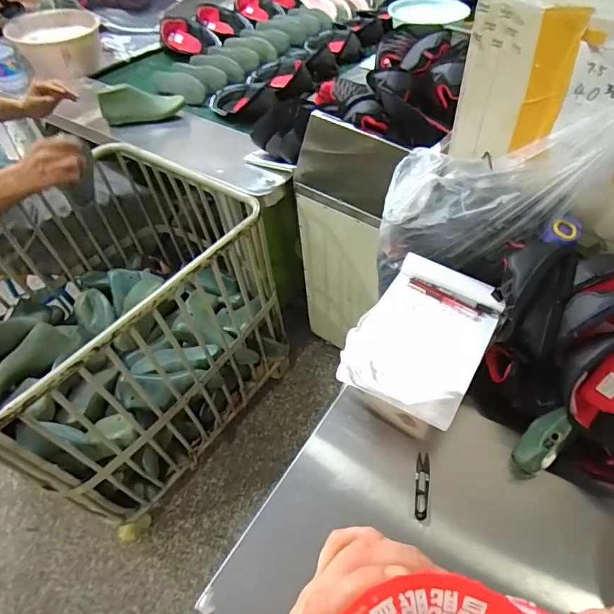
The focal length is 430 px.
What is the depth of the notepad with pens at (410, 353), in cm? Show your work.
Opposite edges: (453, 270), (386, 416)
True size ≈ 26.4 cm
Size in the image = √((453 − 386)² + (416 − 270)²) = 161 px
Distance = focal length × true size ÷ size in the image = 430 × 26.4 ÷ 161 = 70.5 cm
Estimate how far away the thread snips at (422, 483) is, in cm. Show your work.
Opposite edges: (424, 453), (419, 522)
True size ≈ 10.4 cm
Size in the image = √((424 − 419)² + (522 − 453)²) = 69 px
Distance = focal length × true size ÷ size in the image = 430 × 10.4 ÷ 69 = 64.8 cm
